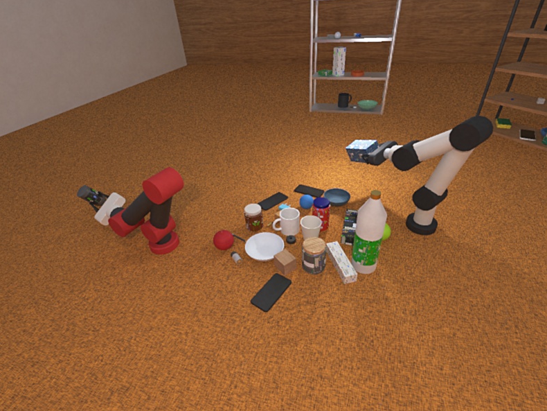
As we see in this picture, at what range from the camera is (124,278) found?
1073mm

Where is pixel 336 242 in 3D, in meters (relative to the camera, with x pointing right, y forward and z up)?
(0.240, 1.107, -0.142)

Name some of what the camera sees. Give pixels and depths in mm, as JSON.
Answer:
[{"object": "cup", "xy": [310, 223], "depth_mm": 1192}, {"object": "bowl", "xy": [264, 246], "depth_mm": 1162}, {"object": "bottle", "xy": [91, 195], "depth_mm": 1267}, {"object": "box", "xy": [341, 263], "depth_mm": 1023}]

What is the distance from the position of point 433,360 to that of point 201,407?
0.609m

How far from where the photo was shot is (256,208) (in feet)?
3.971

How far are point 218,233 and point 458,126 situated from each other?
35.01 inches

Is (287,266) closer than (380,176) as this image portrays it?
Yes

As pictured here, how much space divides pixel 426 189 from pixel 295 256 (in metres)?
0.544

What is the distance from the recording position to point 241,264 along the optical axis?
43.13 inches

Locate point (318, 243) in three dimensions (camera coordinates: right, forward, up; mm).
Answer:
(156, 1002, -131)

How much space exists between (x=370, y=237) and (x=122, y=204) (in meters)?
0.998

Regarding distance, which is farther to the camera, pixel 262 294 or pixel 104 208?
pixel 104 208

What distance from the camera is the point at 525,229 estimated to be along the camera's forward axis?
1.162 meters

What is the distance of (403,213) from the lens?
4.227 feet

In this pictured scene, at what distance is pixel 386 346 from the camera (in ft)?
2.668

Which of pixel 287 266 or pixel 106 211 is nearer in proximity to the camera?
pixel 287 266

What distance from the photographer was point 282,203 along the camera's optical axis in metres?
1.402

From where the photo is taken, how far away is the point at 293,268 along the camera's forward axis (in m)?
1.053
